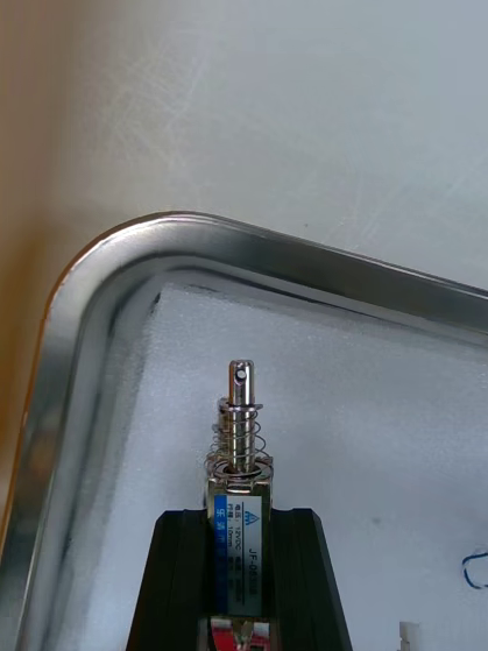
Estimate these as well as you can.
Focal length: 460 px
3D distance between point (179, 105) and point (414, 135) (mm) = 77
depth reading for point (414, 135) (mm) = 149
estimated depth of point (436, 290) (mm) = 126
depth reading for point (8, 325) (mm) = 151
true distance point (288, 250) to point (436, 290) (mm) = 43
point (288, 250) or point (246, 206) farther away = point (246, 206)
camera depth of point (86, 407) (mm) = 140
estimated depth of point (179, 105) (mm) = 141
